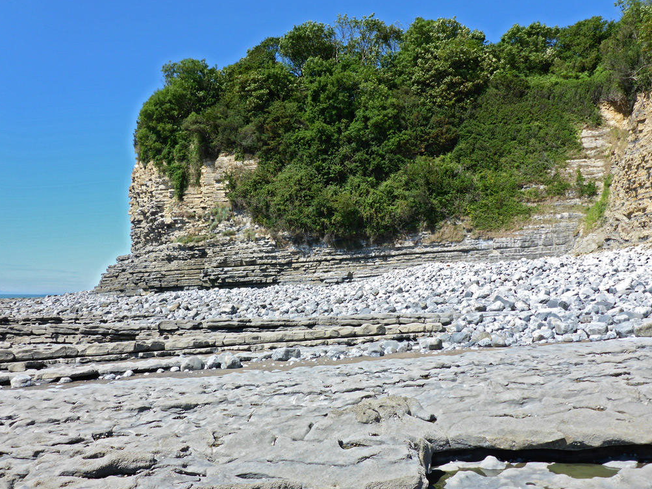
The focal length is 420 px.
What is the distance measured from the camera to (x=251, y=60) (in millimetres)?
26494

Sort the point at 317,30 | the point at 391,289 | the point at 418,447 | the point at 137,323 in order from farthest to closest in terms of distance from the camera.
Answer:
the point at 317,30, the point at 391,289, the point at 137,323, the point at 418,447

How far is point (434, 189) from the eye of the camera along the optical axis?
17.4m

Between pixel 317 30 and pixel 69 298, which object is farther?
pixel 317 30

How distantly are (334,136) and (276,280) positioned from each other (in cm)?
727

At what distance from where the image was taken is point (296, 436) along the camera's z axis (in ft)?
9.82

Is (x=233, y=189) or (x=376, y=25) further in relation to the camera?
(x=376, y=25)

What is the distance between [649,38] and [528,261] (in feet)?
24.9

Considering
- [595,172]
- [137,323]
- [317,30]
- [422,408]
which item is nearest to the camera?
[422,408]

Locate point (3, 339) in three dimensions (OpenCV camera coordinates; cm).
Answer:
(-778, 230, 1013)

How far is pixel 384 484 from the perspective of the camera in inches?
92.1

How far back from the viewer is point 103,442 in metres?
3.12

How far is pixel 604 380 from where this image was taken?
3574 millimetres

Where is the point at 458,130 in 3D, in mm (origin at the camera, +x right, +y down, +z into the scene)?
(5997, -5166, 18631)

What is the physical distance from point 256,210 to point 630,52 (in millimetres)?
16197

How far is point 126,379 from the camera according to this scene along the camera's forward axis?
19.1ft

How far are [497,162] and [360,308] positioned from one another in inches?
452

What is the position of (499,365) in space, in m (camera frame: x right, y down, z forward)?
(1.93, 1.34, 4.60)

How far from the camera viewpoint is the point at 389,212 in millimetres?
17302

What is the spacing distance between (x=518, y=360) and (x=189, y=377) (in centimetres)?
411

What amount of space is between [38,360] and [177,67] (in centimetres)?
2148

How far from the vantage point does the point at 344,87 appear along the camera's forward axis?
67.1 feet

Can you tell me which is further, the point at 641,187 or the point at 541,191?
the point at 541,191
